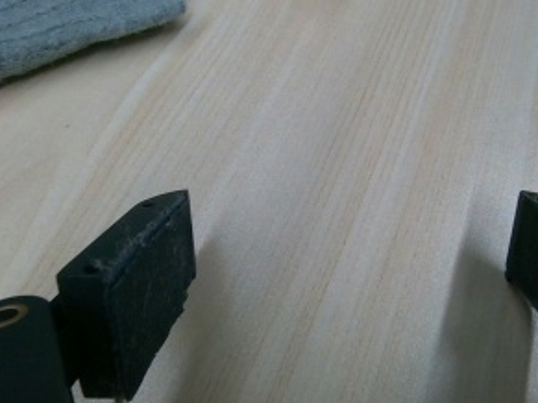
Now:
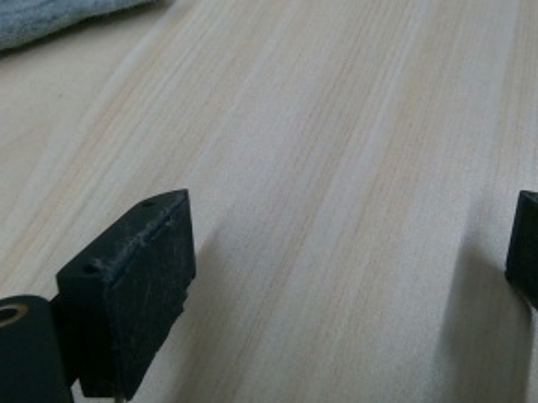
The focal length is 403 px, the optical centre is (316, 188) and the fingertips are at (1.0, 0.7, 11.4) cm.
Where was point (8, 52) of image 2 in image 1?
[13, 79]
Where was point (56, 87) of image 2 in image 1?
[63, 117]
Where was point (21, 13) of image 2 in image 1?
[27, 40]
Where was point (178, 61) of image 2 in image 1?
[190, 89]
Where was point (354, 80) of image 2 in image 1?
[375, 109]
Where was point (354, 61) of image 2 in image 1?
[374, 89]
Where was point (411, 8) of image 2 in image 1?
[432, 32]
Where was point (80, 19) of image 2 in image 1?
[88, 44]
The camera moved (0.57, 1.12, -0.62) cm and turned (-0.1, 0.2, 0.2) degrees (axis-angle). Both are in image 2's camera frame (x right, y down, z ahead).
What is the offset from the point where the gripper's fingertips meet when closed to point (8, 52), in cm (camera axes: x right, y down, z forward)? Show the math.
Same point in image 1: (13, 79)
Lens distortion: small
With the camera's turn undone = (13, 79) rotated by (0.1, -0.2, -0.2) degrees = (10, 79)
Shift in y = 79 - 52 = 27 px
Pixels from centre = 79 - 188 = -109 px
Depth = (focal length * move down - pixels from centre * move ahead) / shift = (403 * 1.12 - (-109) * (-0.62)) / 27 = (451.36 - 67.58) / 27 = 383.78 / 27 = 14.2 cm
Right of the camera: about -11.0 cm
Down from the camera: about -4.9 cm
Offset = (right, down, depth) - fingertips = (-11.0, -4.9, 14.2) - (1.0, 0.7, 11.4) = (-12.0, -5.6, 2.8) cm
Between the fingers? no
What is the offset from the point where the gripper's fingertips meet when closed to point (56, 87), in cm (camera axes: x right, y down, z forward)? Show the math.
Same point in image 1: (63, 117)
Lens distortion: small
With the camera's turn undone = (63, 117) rotated by (0.1, -0.2, -0.2) degrees = (61, 117)
Shift in y = 117 - 87 = 30 px
Pixels from centre = 117 - 188 = -71 px
Depth = (focal length * move down - pixels from centre * move ahead) / shift = (403 * 1.12 - (-71) * (-0.62)) / 30 = (451.36 - 44.02) / 30 = 407.34 / 30 = 13.6 cm
Right of the camera: about -8.9 cm
Down from the camera: about -3.5 cm
Offset = (right, down, depth) - fingertips = (-8.9, -3.5, 13.6) - (1.0, 0.7, 11.4) = (-9.9, -4.2, 2.2) cm
Between the fingers? no
